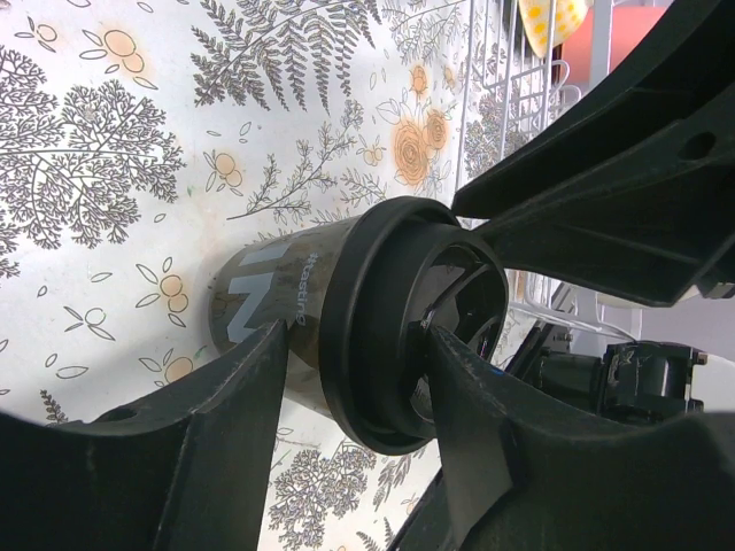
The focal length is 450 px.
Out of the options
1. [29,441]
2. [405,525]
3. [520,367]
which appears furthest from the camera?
[520,367]

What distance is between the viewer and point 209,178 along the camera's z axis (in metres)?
0.201

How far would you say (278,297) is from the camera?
0.509ft

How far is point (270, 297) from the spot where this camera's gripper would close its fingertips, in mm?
34

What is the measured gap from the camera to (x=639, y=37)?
0.470 meters

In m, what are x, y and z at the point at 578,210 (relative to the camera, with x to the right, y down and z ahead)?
(0.074, -0.023, 0.151)

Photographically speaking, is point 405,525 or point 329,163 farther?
point 405,525

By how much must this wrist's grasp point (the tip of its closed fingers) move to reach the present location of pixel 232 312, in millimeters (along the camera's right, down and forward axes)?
(-50, -4, 35)

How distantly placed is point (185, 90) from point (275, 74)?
5.3 centimetres

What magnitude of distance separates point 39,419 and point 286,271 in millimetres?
100

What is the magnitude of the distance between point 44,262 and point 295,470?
159 mm

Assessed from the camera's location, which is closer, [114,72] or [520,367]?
[114,72]

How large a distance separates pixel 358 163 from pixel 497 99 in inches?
8.76

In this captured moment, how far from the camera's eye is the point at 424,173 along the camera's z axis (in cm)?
33.2

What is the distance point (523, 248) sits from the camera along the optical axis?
0.167 meters

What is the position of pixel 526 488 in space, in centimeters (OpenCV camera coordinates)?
(2.3, 2.8, 6.0)

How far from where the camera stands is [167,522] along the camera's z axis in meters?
0.063

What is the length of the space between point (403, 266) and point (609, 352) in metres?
0.412

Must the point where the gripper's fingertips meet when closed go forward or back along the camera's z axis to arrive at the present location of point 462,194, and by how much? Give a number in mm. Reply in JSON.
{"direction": "forward", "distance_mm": 38}

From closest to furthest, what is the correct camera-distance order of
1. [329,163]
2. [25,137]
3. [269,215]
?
[25,137] → [269,215] → [329,163]

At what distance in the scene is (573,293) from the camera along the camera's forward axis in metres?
0.552

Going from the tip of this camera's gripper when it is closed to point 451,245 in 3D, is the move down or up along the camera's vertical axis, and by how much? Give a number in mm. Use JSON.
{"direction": "up", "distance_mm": 29}

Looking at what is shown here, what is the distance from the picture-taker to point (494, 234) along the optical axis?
163mm

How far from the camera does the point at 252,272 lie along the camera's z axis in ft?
0.589

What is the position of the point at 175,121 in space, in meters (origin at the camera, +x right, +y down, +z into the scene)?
(-0.077, -0.067, 0.189)

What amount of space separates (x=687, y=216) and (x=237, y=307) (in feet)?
0.545
